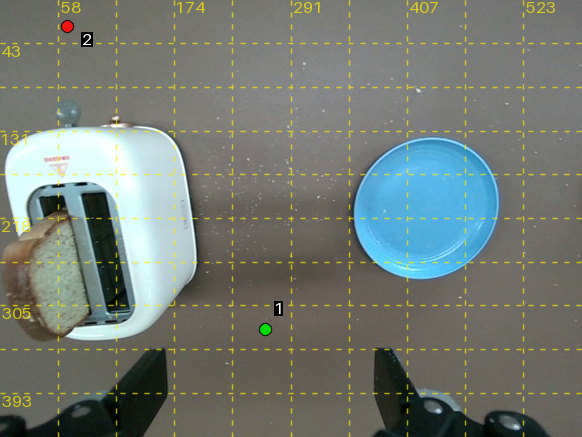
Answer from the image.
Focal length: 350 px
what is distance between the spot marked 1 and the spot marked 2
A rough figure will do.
494 millimetres
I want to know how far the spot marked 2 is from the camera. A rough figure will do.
448 millimetres
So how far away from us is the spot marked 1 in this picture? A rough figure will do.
550 millimetres
